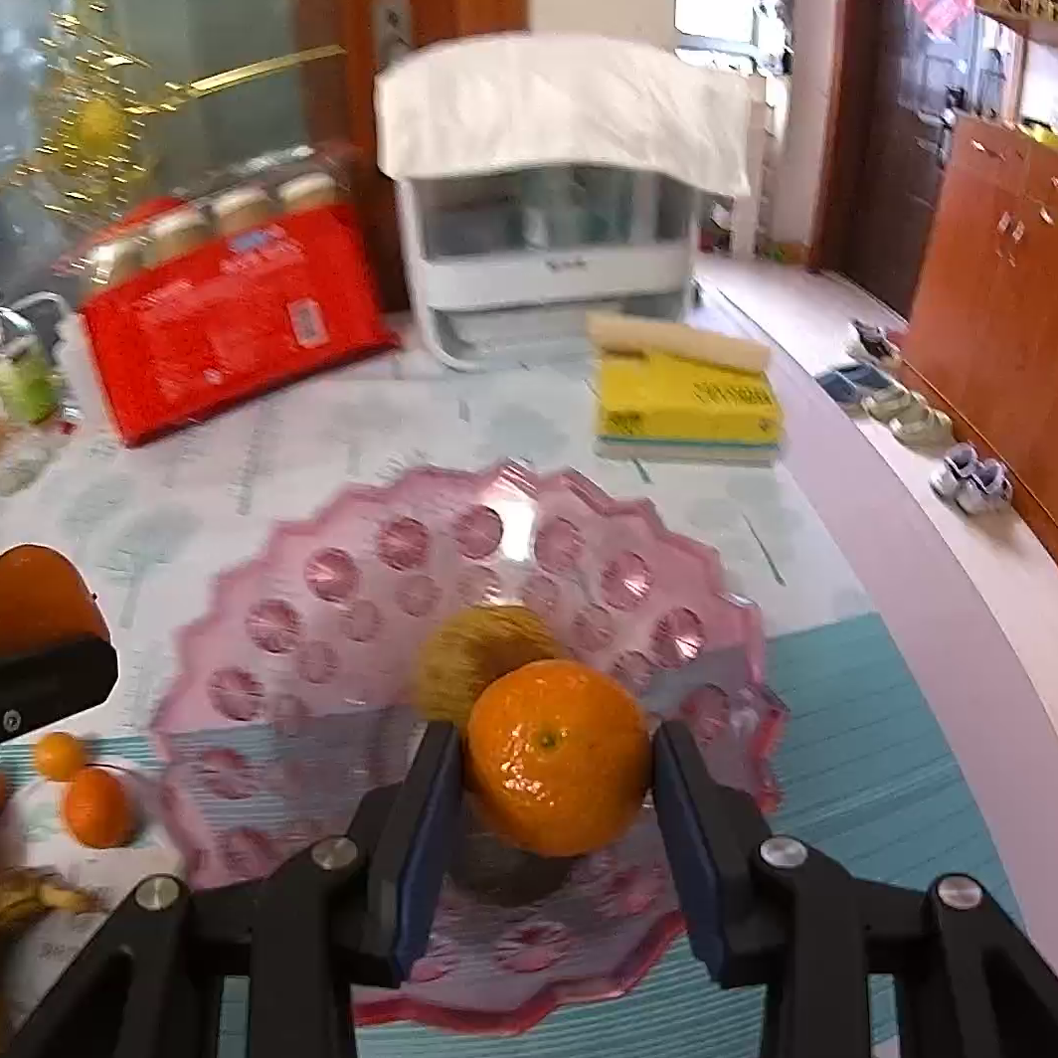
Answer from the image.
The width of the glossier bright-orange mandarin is 3.4 centimetres.
